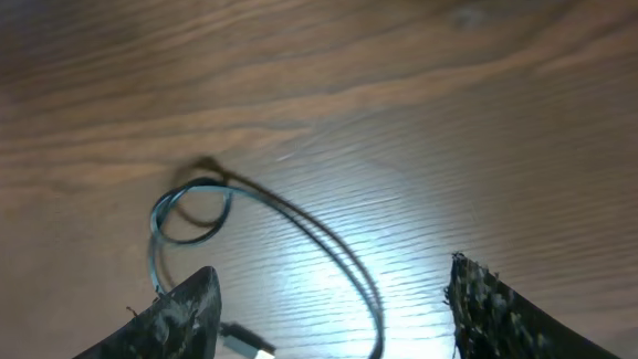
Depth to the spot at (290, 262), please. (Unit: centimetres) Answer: 26.4
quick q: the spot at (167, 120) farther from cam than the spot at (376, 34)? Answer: yes
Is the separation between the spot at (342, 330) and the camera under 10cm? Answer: no
